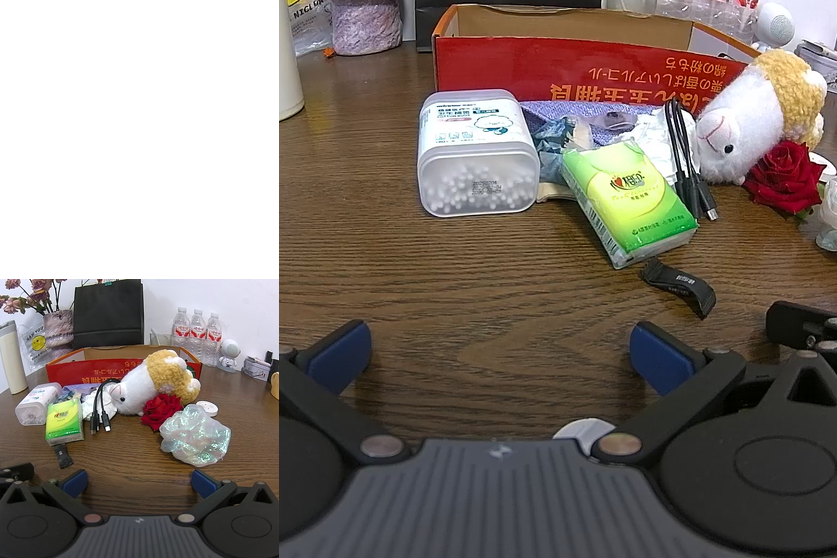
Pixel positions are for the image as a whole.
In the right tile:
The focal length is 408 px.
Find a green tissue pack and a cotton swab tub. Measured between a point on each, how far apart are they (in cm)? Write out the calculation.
Green tissue pack: at (630, 199), depth ≈ 19.0 cm
Cotton swab tub: at (477, 157), depth ≈ 20.3 cm
Gap in the image plane ≈ 7.7 cm
Depth gap = 20.3 - 19.0 = 1.3 cm
Distance = sqrt(gap in the image plane^2 + depth gap^2) = sqrt(7.7^2 + 1.3^2) = 7.8 cm
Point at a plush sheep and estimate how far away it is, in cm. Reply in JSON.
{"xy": [753, 119], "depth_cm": 21.6}
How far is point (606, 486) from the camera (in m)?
0.049
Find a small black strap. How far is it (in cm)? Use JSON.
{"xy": [679, 287], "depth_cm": 17.0}
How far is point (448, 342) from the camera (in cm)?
15.6
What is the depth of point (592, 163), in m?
0.202
